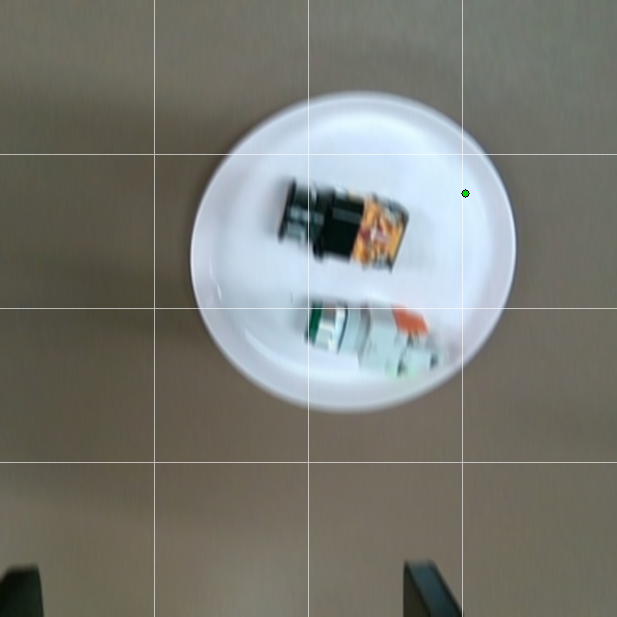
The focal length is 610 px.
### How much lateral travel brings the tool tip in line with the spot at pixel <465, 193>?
126 millimeters right

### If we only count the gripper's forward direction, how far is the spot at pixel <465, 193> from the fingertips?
191 millimeters

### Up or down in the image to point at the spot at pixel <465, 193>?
Up

